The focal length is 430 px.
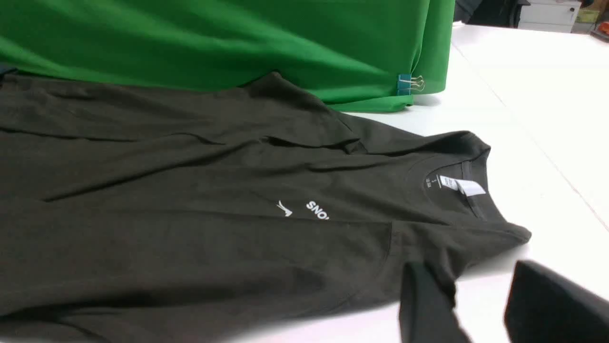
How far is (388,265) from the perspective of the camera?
366 millimetres

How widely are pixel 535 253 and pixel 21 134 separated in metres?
0.577

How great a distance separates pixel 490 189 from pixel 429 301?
0.433m

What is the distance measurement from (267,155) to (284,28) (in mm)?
218

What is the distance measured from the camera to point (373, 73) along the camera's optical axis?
2.123ft

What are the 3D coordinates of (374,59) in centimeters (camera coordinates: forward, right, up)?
(63.9, 9.0, 17.8)

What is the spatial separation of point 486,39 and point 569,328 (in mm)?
1153

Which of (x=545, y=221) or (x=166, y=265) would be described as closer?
(x=166, y=265)

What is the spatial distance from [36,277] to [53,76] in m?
0.466

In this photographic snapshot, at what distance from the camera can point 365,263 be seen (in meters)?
0.365

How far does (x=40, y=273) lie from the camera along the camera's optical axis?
32.9 cm

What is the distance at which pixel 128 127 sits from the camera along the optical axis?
544 mm

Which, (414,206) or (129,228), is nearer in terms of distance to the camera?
(129,228)

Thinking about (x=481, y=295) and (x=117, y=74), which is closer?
(x=481, y=295)

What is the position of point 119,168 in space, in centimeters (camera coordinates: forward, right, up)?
(45.7, -20.4, 1.1)

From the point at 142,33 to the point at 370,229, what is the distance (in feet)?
1.515

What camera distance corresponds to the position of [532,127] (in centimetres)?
63.4

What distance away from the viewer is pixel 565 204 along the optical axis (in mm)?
467

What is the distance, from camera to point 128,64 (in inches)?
26.12

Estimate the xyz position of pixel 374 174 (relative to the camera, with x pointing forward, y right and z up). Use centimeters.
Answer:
(49.9, 7.1, 0.6)

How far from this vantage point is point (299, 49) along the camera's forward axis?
631 millimetres

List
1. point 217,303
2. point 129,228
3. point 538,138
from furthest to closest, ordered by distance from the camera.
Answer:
point 538,138 > point 129,228 > point 217,303

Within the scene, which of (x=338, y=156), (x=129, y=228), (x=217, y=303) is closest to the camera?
(x=217, y=303)
